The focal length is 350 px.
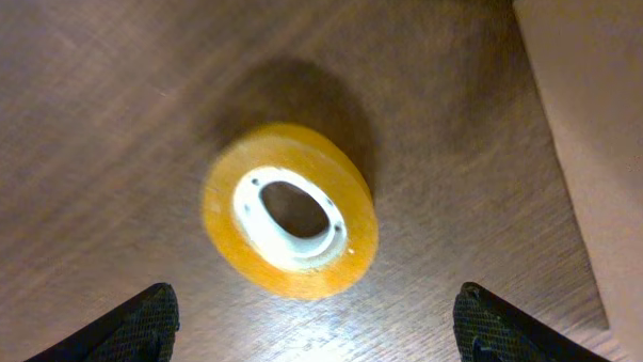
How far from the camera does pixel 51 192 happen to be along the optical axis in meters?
0.13

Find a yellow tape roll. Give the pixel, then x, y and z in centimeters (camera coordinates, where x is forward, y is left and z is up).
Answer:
(290, 209), at (12.8, 1.1, -1.1)

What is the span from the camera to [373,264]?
0.13 m

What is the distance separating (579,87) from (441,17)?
0.161ft

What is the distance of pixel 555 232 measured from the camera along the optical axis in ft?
0.41

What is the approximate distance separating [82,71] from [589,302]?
20.4 cm

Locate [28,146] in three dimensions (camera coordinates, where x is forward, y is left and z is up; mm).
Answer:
(126, 109, 13)

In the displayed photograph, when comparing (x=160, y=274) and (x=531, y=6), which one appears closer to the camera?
(x=531, y=6)

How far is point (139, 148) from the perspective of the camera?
0.406 ft

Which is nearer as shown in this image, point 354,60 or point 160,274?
point 354,60

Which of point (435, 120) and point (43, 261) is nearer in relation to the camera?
point (435, 120)

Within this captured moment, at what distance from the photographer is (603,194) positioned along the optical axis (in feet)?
0.39

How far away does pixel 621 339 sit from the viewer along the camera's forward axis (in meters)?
0.14

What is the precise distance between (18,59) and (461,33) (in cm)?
14.6

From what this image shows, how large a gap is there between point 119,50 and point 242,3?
0.145ft

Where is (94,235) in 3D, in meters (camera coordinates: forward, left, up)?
(0.138, 0.091, -0.022)

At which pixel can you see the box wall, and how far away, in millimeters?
(595, 144), 114 millimeters

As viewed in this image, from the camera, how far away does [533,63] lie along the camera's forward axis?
0.11 meters

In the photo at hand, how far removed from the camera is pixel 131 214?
133 millimetres
